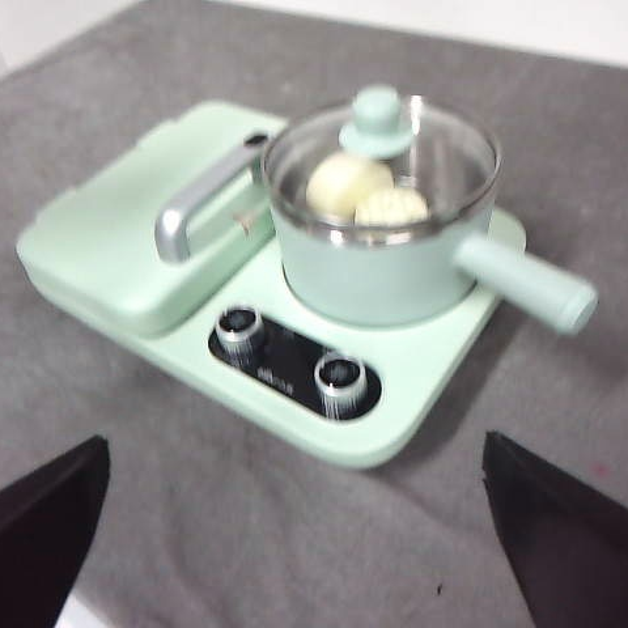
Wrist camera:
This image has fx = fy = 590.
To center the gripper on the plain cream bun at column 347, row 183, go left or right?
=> Right.
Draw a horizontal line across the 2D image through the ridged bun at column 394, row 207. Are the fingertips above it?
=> No.
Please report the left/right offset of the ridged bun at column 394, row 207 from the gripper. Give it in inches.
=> It comes to 2.6 in right.
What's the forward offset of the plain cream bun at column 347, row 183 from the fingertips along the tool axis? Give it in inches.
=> That'd be 12.3 in.
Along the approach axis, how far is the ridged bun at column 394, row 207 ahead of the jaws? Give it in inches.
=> Approximately 11.4 in.
